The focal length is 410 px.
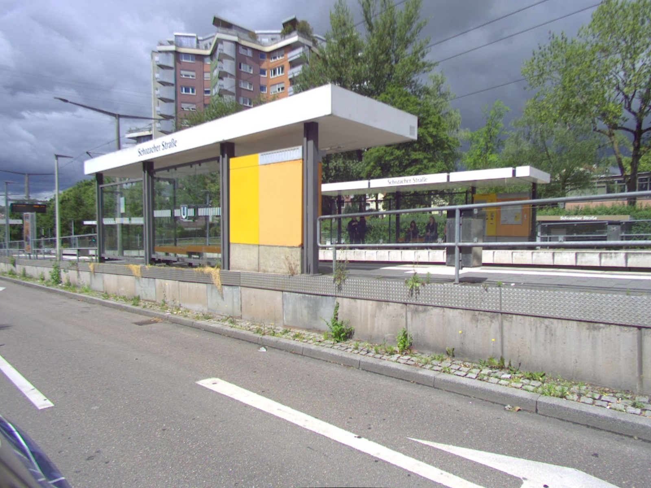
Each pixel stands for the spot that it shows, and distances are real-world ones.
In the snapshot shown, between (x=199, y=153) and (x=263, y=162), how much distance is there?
2.75m

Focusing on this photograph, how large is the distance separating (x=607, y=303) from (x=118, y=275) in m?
11.6

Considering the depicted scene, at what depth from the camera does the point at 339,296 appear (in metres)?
5.81

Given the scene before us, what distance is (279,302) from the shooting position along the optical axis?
22.1 feet

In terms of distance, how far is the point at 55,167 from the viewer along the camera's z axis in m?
16.2

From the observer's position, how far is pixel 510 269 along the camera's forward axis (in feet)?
19.5

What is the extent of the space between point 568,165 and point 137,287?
34128 millimetres

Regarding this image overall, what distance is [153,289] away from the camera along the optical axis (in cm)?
1008

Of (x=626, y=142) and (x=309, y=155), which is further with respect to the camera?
(x=626, y=142)

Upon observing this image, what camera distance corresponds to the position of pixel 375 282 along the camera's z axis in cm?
530

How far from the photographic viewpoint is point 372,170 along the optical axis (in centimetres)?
3476

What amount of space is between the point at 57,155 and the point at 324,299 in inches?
599

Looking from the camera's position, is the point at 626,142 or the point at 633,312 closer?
the point at 633,312

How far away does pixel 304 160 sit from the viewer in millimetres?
6342

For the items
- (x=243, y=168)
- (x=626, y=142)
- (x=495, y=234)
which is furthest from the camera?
(x=626, y=142)

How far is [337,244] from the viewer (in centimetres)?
589

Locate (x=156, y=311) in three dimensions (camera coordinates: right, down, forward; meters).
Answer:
(-3.67, 1.42, 9.02)

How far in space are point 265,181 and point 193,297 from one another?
3280 millimetres

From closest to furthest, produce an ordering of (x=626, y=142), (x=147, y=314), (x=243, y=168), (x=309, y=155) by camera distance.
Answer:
(x=309, y=155) < (x=243, y=168) < (x=147, y=314) < (x=626, y=142)

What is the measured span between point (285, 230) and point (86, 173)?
9.60m

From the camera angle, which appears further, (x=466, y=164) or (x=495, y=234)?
(x=466, y=164)

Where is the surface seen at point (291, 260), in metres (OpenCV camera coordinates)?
(-0.53, 0.26, 6.50)

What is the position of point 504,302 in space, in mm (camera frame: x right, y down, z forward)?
(1854, 590, 4129)
